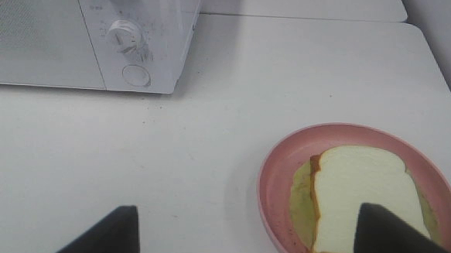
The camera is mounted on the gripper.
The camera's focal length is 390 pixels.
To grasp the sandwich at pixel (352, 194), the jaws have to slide right.
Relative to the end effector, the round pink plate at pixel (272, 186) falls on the right.
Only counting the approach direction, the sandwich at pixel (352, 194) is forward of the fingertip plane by 23.5 cm.
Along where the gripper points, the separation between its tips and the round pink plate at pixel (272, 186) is 28.5 cm.
